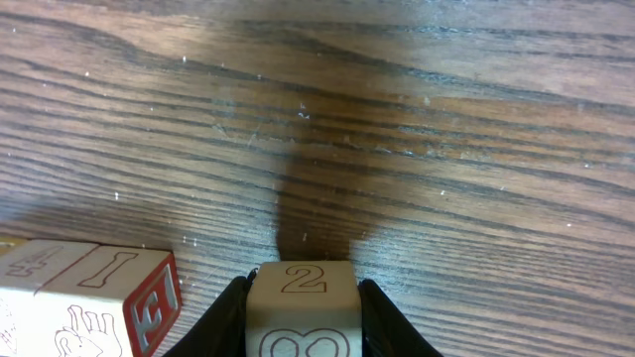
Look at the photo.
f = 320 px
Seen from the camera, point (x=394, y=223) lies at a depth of 4 inches.
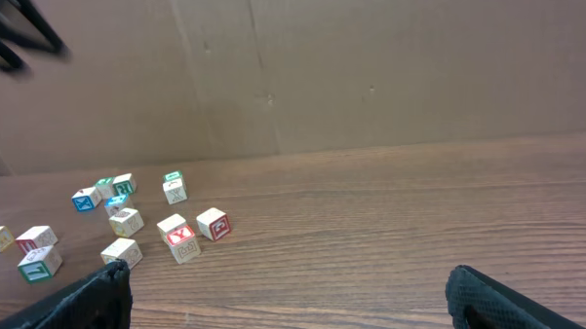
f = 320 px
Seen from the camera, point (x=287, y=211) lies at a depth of 18 inches.
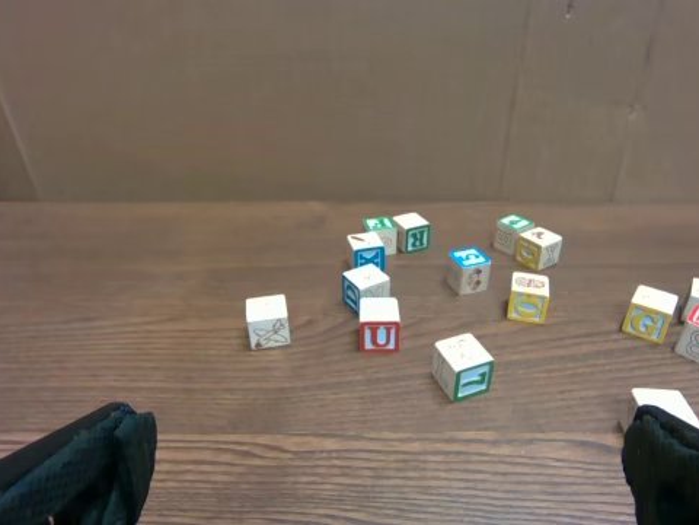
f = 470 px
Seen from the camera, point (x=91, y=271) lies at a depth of 19 inches.
